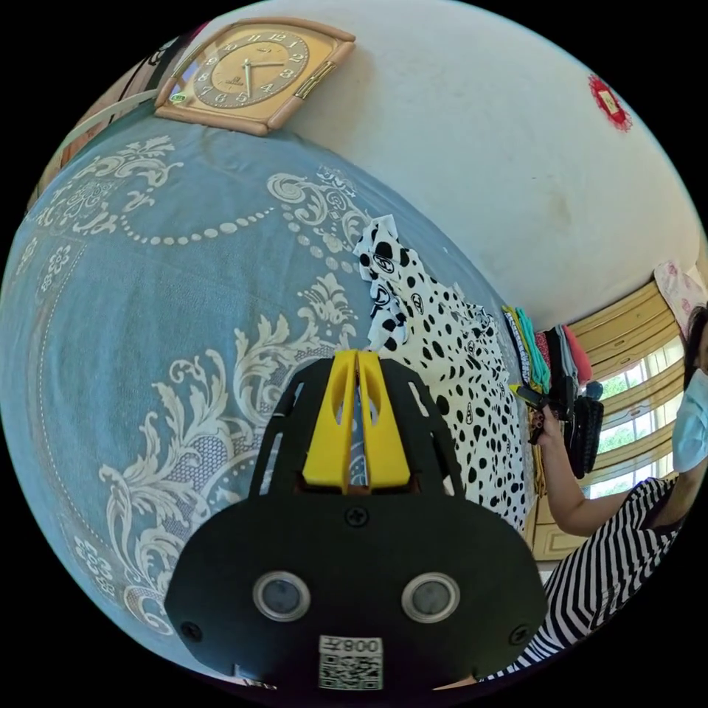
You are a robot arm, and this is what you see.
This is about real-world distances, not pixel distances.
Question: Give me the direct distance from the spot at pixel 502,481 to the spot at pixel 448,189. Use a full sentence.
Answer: Measured point to point, the spot at pixel 502,481 and the spot at pixel 448,189 are 97.5 centimeters apart.

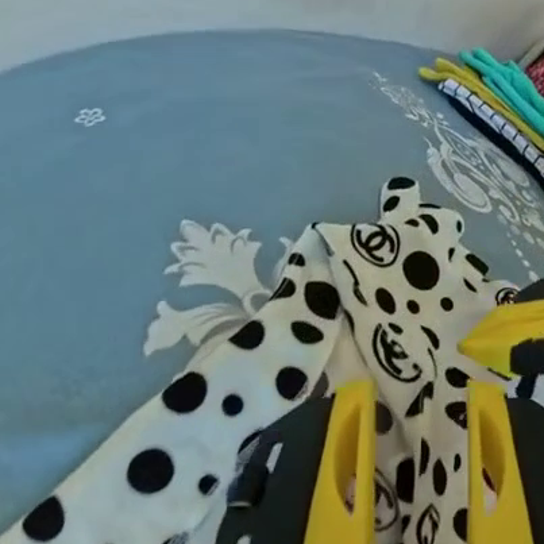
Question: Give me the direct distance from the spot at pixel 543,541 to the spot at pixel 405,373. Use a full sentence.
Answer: Measured point to point, the spot at pixel 543,541 and the spot at pixel 405,373 are 19.7 centimeters apart.

